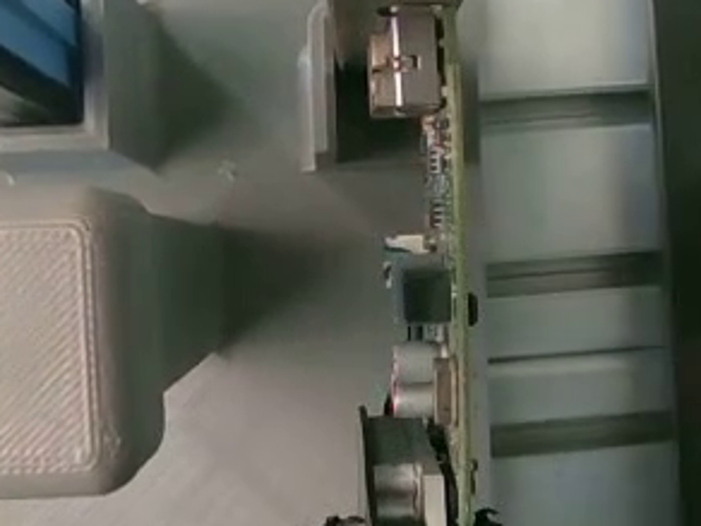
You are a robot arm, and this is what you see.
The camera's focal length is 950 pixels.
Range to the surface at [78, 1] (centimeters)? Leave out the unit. 19.1
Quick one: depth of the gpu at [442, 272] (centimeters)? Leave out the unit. 14.6
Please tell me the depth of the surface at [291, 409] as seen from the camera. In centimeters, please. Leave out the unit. 22.8
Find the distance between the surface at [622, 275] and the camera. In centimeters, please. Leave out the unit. 23.4
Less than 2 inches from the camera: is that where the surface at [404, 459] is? no
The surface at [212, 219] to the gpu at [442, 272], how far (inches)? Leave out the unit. 3.8
